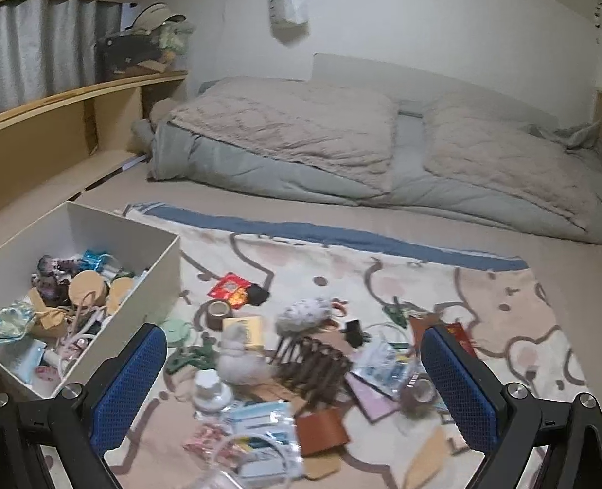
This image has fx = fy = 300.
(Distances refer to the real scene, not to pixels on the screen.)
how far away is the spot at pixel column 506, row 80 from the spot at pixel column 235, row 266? 126.9 cm
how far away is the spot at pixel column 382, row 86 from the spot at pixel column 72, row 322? 119.3 cm
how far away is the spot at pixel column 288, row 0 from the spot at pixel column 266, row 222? 84.0 cm
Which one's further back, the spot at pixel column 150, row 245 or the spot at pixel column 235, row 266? the spot at pixel column 235, row 266
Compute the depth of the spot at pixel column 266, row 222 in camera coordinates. 63.7 cm
